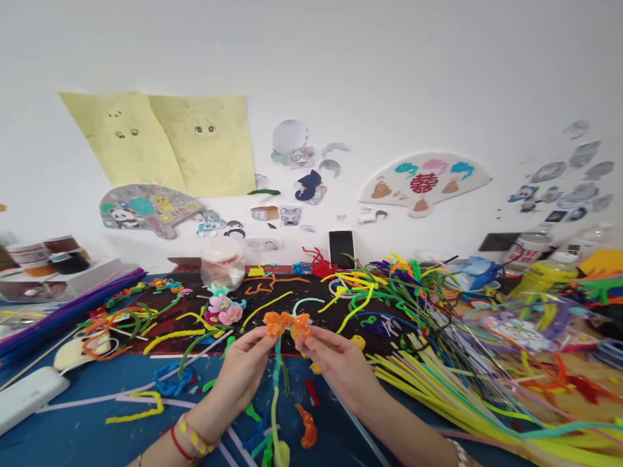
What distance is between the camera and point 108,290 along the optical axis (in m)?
0.458

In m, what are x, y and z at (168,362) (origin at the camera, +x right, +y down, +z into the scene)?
(-0.256, 0.307, 0.331)

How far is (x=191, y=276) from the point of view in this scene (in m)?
0.604

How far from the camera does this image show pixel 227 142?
19.59 inches

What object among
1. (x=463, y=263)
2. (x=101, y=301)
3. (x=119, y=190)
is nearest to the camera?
(x=101, y=301)

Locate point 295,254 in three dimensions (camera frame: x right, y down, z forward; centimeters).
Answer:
(-5.6, 9.4, 69.5)

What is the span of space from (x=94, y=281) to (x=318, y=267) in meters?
0.667

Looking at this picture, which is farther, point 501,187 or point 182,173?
point 501,187

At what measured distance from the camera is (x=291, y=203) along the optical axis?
0.597 meters

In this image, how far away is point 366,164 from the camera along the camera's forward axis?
0.555 metres

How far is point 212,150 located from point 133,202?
1.045ft

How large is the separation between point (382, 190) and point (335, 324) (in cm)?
46.4

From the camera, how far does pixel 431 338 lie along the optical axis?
0.400m

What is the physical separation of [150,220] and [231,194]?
0.289 m

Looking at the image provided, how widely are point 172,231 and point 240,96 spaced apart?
0.513m

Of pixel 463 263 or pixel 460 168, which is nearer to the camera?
pixel 460 168

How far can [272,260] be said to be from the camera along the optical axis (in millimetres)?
706

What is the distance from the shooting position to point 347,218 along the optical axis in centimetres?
63.8

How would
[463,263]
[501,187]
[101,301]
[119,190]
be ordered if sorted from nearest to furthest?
[101,301]
[119,190]
[501,187]
[463,263]

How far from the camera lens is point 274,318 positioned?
0.908ft

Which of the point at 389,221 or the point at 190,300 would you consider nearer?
the point at 190,300

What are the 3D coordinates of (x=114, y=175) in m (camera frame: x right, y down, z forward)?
(-0.543, -0.212, 0.514)

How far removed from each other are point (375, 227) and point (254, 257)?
0.415m
